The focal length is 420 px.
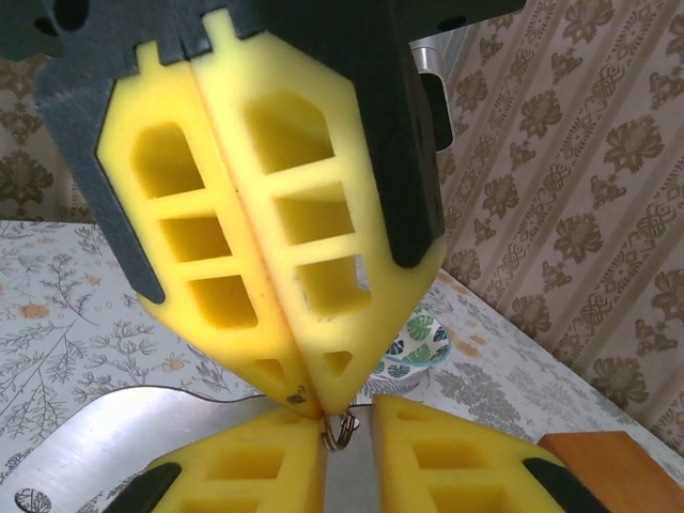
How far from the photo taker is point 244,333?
0.069 meters

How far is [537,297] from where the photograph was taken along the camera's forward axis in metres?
0.626

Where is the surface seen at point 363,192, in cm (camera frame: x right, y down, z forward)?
(0.2, -0.8, 5.4)

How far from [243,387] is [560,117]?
564 millimetres

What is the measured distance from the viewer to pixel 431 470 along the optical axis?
0.061 meters

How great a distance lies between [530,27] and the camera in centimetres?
63.8

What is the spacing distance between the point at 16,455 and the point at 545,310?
2.027 ft

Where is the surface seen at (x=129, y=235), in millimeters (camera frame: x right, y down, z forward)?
(-33, -3, 63)

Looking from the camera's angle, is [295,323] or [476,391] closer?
[295,323]

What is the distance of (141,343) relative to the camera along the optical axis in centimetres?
36.9

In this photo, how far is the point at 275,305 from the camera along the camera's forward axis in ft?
0.214

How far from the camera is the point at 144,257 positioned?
0.212ft

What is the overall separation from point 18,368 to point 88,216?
336 millimetres

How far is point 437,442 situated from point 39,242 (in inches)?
20.54

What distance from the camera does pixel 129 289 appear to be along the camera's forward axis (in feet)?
1.414

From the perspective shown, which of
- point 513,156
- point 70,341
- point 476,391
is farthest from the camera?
point 513,156

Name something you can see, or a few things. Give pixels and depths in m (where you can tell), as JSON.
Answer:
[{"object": "small split ring", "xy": [342, 431]}, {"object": "green-white patterned bowl", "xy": [412, 347], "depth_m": 0.461}]

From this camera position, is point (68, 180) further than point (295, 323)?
Yes
